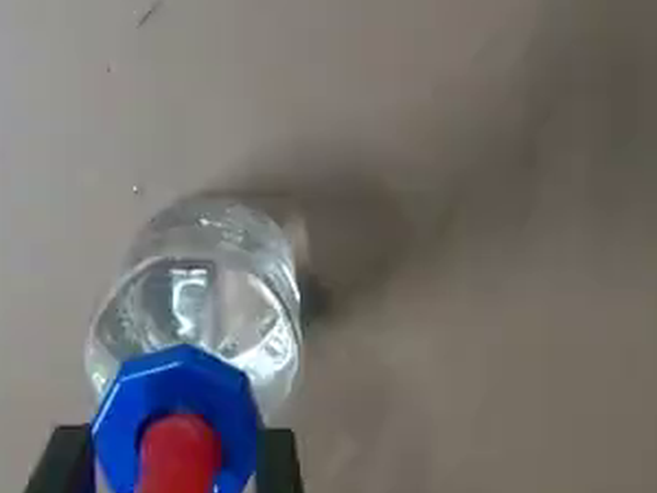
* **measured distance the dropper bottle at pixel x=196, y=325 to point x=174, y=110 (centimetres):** 8.6
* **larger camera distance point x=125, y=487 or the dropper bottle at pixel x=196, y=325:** dropper bottle at pixel x=196, y=325
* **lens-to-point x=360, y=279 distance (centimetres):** 28.1
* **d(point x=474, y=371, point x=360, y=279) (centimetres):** 5.0
